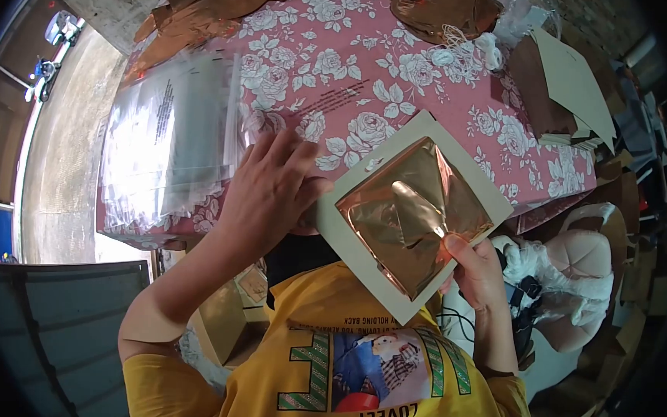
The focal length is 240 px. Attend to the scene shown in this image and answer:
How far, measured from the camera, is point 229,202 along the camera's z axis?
0.201 meters

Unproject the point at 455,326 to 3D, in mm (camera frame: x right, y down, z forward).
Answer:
(353, 344, 554)

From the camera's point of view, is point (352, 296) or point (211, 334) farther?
point (211, 334)

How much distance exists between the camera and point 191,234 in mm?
267

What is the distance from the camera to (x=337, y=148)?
0.267 metres

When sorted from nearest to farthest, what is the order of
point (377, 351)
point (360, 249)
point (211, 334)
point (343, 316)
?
point (377, 351) → point (360, 249) → point (343, 316) → point (211, 334)

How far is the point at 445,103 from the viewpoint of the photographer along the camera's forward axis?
268 millimetres

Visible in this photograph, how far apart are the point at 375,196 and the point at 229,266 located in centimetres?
16.1

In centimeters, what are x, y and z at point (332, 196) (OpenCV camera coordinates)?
(-0.1, -1.3, 26.0)

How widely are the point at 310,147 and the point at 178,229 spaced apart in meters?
0.209

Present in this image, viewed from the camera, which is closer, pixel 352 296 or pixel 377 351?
pixel 377 351

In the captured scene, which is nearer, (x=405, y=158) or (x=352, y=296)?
(x=405, y=158)

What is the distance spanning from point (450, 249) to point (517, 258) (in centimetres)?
50.0

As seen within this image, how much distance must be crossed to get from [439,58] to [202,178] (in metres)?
0.366

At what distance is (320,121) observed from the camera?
270 millimetres

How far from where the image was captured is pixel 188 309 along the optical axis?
19.3cm

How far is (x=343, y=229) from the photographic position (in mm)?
246

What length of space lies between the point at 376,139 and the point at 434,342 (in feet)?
0.766

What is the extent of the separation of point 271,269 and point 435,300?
0.387 metres

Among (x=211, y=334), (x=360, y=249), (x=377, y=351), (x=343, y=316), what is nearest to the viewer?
(x=377, y=351)

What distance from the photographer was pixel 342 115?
26.9 cm

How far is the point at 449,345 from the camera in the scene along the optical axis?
192mm

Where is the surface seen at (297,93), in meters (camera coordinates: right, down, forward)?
(-0.045, -0.146, 0.275)
